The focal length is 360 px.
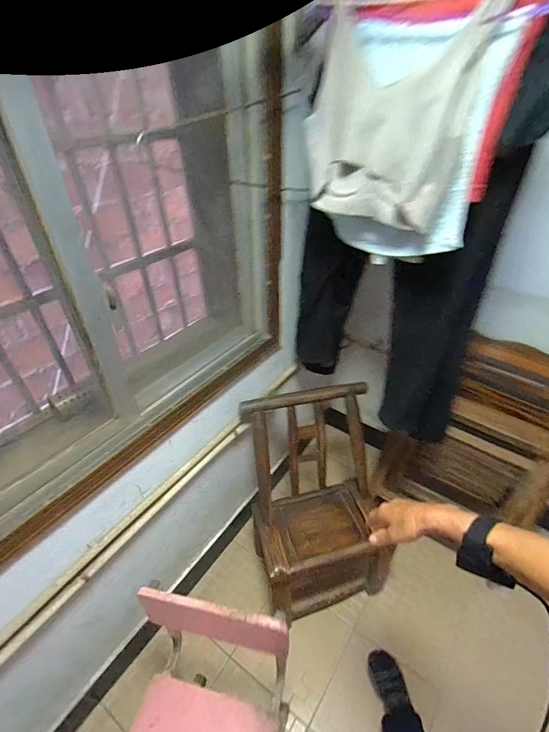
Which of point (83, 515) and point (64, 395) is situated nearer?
point (83, 515)

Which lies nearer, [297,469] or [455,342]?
[455,342]

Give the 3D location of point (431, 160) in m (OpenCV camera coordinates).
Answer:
(0.262, -0.335, 0.601)

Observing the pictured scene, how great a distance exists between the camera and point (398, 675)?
1.01 metres

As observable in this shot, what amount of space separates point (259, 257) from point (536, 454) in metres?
1.08

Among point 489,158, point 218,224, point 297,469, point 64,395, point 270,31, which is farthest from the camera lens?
point 297,469

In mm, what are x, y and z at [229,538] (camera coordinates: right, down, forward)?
(-181, 735, 1457)

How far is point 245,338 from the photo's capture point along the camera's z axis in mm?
1115

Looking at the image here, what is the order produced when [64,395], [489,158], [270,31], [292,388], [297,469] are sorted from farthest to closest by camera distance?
[292,388]
[297,469]
[64,395]
[270,31]
[489,158]

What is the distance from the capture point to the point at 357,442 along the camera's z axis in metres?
1.22

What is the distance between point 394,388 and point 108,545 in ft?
2.85

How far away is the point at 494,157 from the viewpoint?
58.7 cm

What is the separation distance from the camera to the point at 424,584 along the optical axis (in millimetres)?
1271

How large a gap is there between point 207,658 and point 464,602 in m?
0.93

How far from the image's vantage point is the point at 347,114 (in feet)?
2.24

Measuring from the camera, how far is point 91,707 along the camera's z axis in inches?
39.98

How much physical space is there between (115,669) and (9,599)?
1.980ft

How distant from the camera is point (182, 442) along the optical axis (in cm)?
97.3

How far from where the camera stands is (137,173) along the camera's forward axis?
0.92 meters

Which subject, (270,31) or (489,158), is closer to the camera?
(489,158)

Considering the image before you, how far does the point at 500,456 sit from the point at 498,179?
0.96 metres

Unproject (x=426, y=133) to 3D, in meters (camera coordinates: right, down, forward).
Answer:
(0.251, -0.373, 0.596)

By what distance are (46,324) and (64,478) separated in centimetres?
35.1
